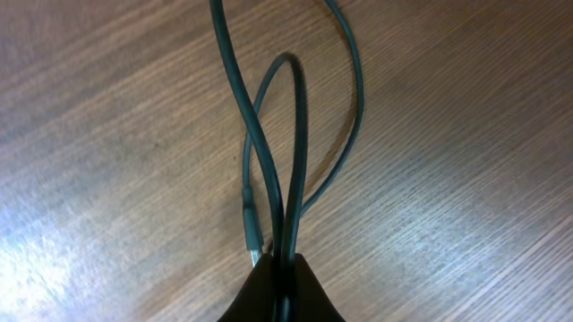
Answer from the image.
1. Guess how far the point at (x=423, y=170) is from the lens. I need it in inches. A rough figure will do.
8 in.
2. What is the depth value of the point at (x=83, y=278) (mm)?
165 mm.
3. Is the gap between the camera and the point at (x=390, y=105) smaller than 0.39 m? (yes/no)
Yes.
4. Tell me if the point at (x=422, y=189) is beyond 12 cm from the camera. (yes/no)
Yes.
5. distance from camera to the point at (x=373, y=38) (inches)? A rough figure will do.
7 in.
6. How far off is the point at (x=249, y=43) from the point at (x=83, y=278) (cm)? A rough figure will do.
17 cm.
